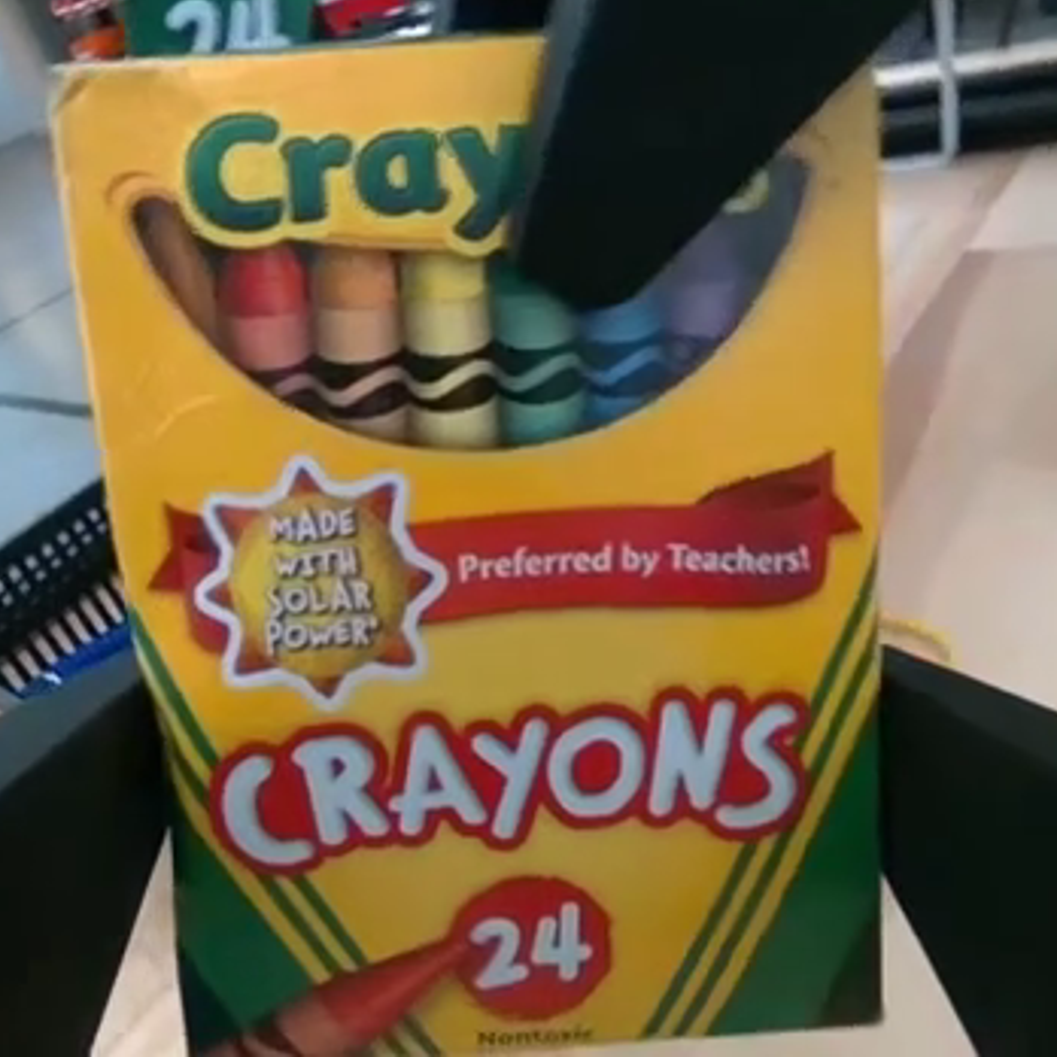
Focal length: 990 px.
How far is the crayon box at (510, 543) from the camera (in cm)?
8.4
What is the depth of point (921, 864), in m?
0.089
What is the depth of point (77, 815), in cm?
8.0
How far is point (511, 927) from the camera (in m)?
0.088
